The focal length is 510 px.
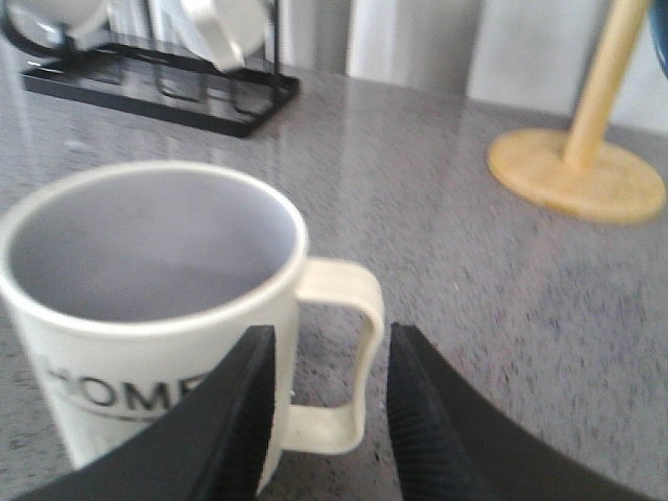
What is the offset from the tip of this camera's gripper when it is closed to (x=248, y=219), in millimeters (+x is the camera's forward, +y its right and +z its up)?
(56, -30, 38)

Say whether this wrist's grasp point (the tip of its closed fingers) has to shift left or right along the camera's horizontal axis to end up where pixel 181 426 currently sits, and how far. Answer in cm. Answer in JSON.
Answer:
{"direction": "left", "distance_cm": 2.5}

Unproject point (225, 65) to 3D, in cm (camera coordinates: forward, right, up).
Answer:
(38.6, -7.8, 12.9)

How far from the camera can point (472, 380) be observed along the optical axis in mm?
237

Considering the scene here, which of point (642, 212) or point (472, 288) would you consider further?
point (642, 212)

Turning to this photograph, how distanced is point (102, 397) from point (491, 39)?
517mm

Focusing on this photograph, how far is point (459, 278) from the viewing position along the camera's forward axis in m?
0.298

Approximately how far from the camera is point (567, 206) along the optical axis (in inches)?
14.35

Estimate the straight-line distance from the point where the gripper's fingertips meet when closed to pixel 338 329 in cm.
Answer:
13.9

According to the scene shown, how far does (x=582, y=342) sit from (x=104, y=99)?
15.49 inches

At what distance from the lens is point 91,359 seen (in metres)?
0.116

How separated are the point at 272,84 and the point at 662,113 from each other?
0.375 m

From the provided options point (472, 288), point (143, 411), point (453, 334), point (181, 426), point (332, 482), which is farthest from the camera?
point (472, 288)

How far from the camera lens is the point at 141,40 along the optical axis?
0.579 meters

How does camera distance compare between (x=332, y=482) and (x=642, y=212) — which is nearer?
(x=332, y=482)

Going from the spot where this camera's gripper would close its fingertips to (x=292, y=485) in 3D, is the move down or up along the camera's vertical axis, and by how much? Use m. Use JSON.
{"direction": "down", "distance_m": 0.058}

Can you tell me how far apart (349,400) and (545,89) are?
1.390 ft

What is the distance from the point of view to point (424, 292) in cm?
28.4

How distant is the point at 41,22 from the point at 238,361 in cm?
43.1

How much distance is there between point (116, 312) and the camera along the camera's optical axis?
179mm

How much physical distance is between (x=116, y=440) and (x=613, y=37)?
1.249 ft

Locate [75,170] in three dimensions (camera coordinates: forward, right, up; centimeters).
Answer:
(34.3, -16.8, 4.5)

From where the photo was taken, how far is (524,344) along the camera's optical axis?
0.847 feet

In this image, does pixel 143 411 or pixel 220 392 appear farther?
pixel 143 411

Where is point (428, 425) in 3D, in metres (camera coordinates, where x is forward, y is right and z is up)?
(0.073, 0.014, -0.026)

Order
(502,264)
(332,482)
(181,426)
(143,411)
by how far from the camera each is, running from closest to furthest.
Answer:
(181,426) < (143,411) < (332,482) < (502,264)

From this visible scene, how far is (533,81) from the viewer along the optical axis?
1.706ft
